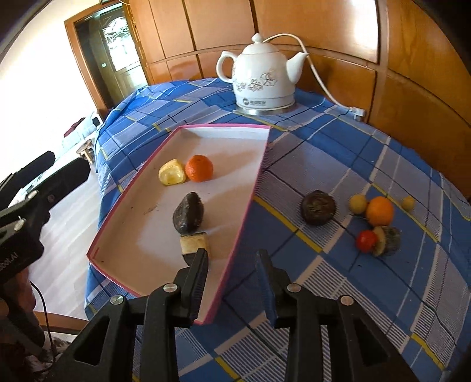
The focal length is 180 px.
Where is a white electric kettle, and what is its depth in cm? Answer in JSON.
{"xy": [264, 80], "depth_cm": 30.6}
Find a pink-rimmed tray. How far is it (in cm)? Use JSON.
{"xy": [134, 248], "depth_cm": 21.1}
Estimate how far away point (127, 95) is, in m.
3.133
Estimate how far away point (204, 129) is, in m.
0.326
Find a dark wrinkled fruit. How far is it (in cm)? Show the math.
Position in the image: (188, 212)
Endpoints: (177, 231), (200, 200)
Span in the image = sqrt((200 - 177)**2 + (231 - 200)**2) = 39 px
Real span ~ 4.3 cm
Distance from the camera = focal length * real span / span in the image = 180 * 4.3 / 39 = 19.8 cm
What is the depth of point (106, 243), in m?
0.212
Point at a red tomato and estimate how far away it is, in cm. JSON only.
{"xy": [367, 239], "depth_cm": 15.7}
